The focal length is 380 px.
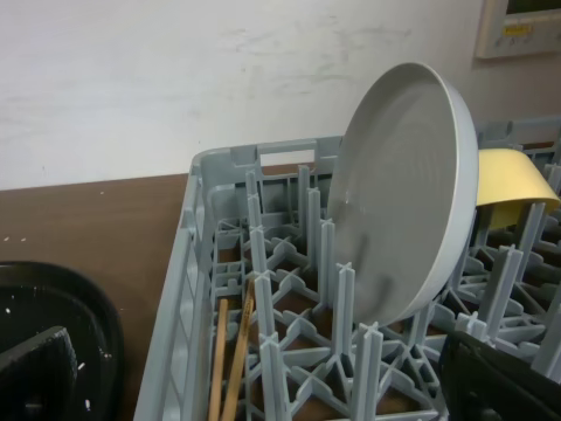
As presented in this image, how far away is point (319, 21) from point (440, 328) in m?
0.422

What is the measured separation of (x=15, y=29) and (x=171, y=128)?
24.7 centimetres

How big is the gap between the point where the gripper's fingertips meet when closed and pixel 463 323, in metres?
0.151

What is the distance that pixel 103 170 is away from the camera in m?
0.603

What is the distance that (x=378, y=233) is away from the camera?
12.30 inches

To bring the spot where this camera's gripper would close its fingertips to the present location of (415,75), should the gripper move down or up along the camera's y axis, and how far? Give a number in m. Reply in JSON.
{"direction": "up", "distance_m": 0.124}

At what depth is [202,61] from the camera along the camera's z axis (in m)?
0.539

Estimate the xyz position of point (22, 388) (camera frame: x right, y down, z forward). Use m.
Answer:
(-0.051, 0.035, 0.071)

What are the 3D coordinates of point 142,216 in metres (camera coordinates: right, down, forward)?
(-0.189, 0.009, 0.504)

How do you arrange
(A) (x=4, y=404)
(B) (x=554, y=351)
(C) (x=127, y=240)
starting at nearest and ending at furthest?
1. (A) (x=4, y=404)
2. (B) (x=554, y=351)
3. (C) (x=127, y=240)

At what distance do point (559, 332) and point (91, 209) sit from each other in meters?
0.532

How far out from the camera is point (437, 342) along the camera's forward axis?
11.27 inches

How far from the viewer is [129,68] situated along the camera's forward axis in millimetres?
534

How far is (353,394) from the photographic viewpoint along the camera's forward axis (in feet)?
0.734

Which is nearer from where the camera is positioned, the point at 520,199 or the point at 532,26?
the point at 520,199

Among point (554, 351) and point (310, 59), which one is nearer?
point (554, 351)

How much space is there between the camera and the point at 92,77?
535 mm

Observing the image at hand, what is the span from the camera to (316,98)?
0.578 meters

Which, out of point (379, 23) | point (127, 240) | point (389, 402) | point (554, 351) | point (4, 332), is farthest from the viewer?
point (379, 23)

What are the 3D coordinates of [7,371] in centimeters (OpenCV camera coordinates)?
(-5.1, 3.0, 6.7)

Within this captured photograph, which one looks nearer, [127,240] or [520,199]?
[520,199]

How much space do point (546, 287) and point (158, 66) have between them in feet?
1.715

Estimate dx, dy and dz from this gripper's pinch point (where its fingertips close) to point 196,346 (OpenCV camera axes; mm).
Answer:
(-46, 53, 146)

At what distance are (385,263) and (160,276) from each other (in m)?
0.229

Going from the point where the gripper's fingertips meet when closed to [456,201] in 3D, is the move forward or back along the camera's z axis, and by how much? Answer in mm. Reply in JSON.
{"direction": "forward", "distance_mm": 102}

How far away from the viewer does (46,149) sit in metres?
0.578

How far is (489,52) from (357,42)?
185mm
